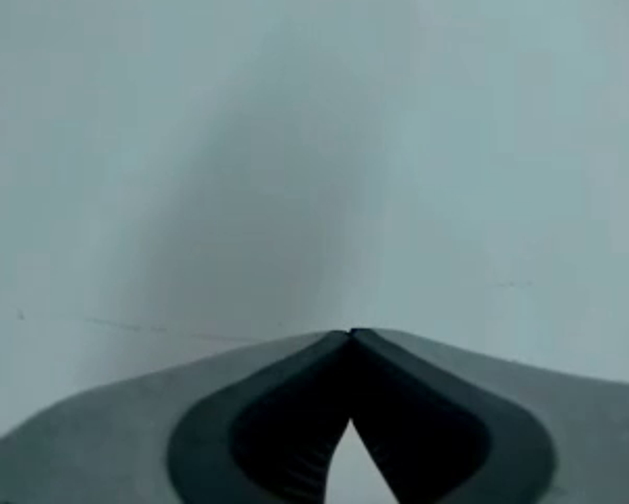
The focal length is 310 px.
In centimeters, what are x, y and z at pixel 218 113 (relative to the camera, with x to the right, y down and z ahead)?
(-11.4, -15.5, 33.5)

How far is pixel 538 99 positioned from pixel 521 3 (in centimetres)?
20.0

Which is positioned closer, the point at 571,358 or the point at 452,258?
the point at 452,258

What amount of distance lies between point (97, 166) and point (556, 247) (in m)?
0.673

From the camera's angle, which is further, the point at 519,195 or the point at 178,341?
the point at 519,195

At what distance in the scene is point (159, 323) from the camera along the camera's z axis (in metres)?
0.354

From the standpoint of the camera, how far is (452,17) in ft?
1.207

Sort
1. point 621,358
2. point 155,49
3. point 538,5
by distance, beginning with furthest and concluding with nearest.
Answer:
1. point 621,358
2. point 538,5
3. point 155,49

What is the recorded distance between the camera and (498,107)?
1.306 ft

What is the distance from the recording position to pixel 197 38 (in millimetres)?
318

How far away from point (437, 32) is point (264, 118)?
0.293 m

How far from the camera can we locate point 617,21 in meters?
0.442

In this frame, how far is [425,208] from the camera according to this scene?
1.289 ft

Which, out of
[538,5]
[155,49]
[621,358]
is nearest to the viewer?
[155,49]

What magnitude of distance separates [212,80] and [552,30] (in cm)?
62.7

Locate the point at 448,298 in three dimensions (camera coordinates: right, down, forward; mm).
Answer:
(180, 68, 414)

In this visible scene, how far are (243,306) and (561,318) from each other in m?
0.518

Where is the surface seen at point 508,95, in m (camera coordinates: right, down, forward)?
(0.308, -0.238, 0.399)

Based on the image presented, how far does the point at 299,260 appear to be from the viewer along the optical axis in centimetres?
37.2

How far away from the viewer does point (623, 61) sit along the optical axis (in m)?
0.452

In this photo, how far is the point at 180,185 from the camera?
1.113 ft

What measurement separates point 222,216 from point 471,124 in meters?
0.360

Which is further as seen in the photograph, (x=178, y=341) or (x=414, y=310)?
(x=414, y=310)
